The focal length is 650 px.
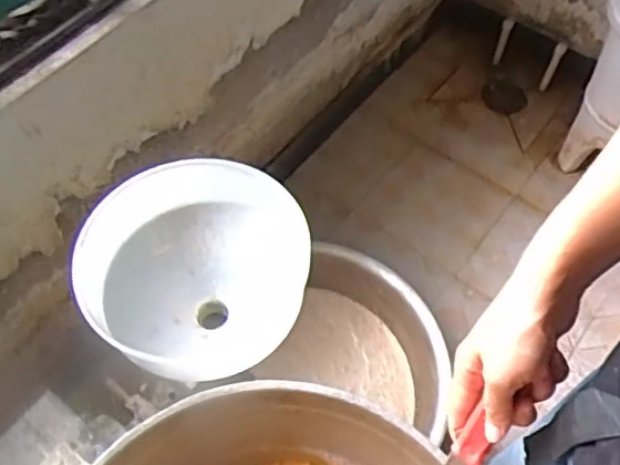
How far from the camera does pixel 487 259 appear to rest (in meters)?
1.546

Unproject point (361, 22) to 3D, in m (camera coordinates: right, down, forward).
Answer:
(0.123, -0.499, 1.555)

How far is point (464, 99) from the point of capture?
5.958ft

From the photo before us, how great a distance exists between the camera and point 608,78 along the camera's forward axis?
4.727 feet

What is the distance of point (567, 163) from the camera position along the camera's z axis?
1.691 meters

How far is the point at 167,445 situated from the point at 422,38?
148.2 cm

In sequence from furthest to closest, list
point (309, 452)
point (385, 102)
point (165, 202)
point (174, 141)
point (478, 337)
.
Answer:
point (385, 102)
point (174, 141)
point (165, 202)
point (309, 452)
point (478, 337)

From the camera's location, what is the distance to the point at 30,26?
2.922 feet

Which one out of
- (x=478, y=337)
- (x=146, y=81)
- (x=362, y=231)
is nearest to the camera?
(x=478, y=337)

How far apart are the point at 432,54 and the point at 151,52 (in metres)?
1.016

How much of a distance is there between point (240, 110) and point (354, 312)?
0.487 metres

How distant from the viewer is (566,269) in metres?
0.425

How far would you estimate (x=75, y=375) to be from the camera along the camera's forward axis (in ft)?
3.937

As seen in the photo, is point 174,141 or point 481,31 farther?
point 481,31

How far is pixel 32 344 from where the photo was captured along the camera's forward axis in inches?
44.49

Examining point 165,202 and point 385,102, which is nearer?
point 165,202

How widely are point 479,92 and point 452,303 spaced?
0.677m

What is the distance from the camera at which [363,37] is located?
1594 millimetres

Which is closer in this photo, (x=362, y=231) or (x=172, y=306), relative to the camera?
(x=172, y=306)

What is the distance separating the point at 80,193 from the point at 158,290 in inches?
11.69

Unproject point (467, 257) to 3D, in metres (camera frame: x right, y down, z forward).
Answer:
(0.372, 0.059, 1.539)

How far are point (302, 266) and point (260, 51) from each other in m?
0.622

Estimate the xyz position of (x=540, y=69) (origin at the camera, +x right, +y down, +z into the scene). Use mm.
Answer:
(629, -445, 1780)
